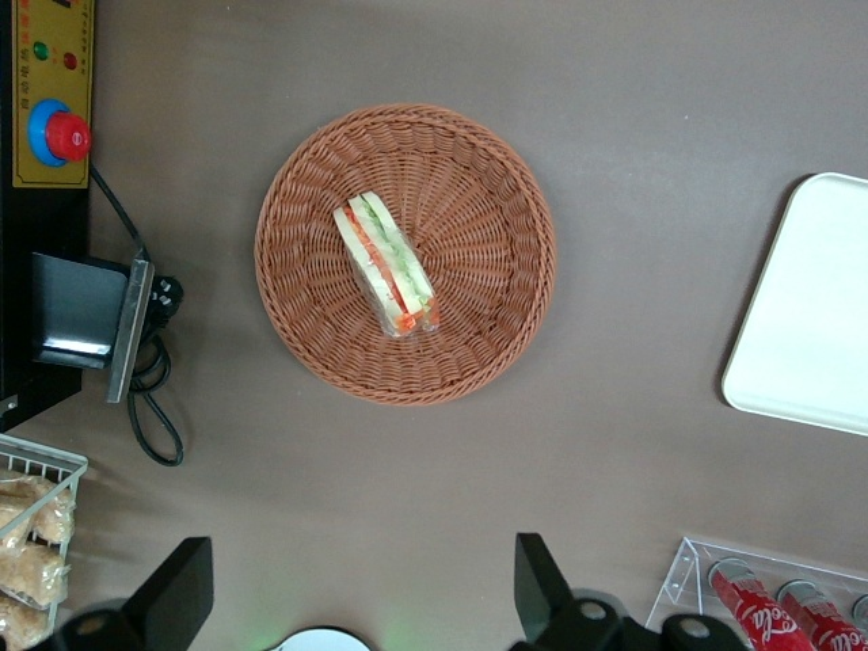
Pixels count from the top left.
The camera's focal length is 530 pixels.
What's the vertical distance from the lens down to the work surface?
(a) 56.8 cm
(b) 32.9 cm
(a)

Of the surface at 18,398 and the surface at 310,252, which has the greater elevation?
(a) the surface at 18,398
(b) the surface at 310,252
(a)

